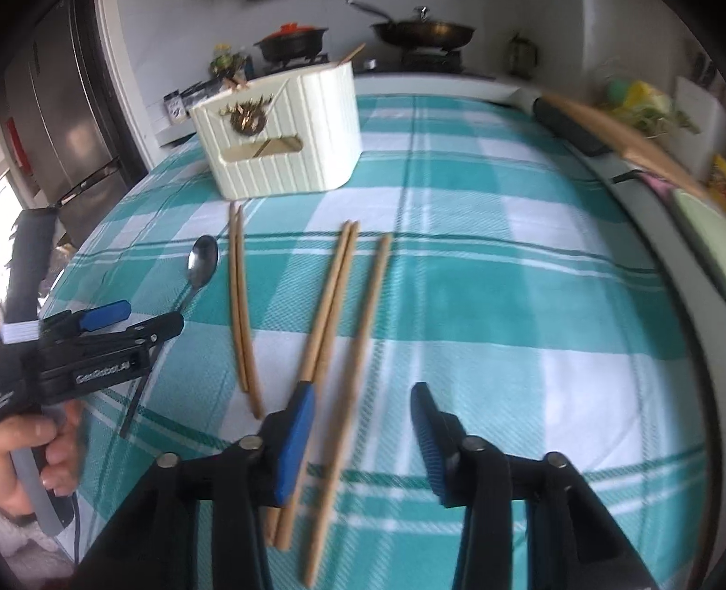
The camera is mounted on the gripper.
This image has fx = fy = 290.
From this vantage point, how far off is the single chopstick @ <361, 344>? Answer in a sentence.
The single chopstick @ <361, 344> lies at roughly 16 cm from the camera.

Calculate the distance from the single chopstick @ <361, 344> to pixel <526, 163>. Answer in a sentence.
The direct distance between the single chopstick @ <361, 344> and pixel <526, 163> works out to 32 cm.

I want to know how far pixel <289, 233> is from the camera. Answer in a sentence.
From the viewpoint of this photo, pixel <289, 233> is 24 cm away.

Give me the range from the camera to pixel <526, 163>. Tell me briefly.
By my estimate, pixel <526, 163> is 30 cm from the camera.

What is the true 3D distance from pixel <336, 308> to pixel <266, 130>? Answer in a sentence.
A straight line from pixel <336, 308> to pixel <266, 130> would be 19 cm long.

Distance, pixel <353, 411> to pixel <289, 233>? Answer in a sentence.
The segment joining pixel <353, 411> and pixel <289, 233> has a length of 17 cm.

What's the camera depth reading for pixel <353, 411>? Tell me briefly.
The distance between the lens and pixel <353, 411> is 14 cm.

